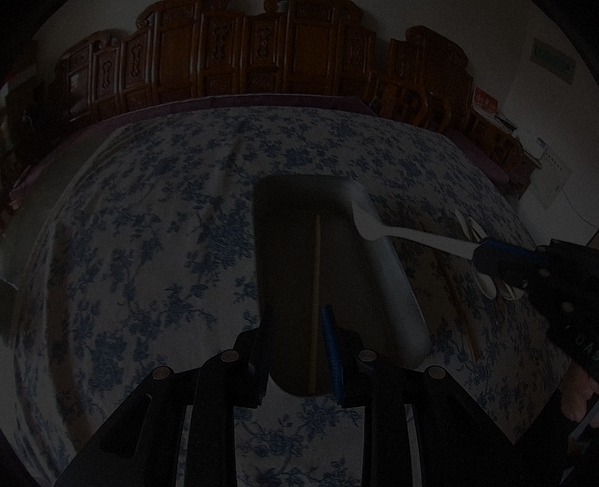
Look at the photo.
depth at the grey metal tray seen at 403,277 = 17.8 cm.
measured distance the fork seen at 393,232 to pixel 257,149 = 30.6 cm.
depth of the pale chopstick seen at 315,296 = 21.8 cm.
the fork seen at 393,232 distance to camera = 15.3 cm.
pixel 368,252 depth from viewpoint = 24.7 cm.
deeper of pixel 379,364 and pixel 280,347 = Pixel 280,347.
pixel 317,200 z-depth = 26.7 cm.
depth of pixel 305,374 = 17.3 cm.
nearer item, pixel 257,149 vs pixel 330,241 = Pixel 330,241.
